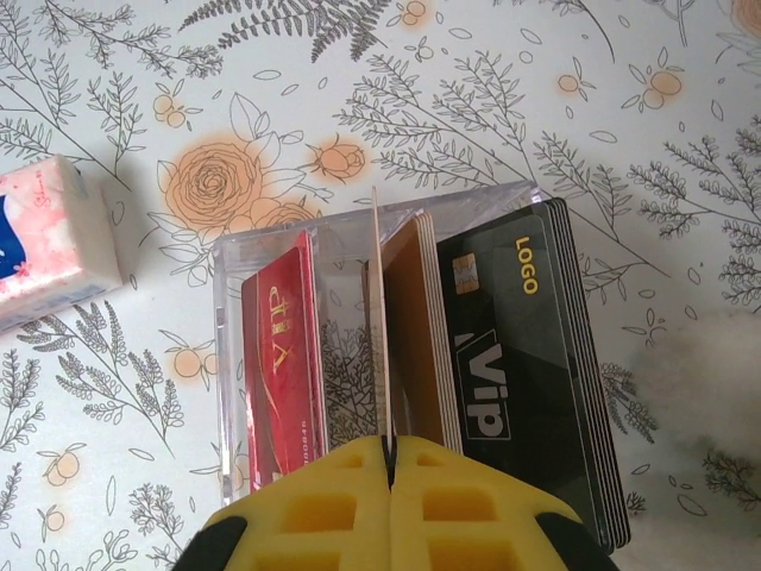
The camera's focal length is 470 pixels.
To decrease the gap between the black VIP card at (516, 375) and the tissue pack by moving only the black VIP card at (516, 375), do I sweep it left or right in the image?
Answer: Left
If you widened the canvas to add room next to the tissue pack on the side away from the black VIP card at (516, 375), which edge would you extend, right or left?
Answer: Left
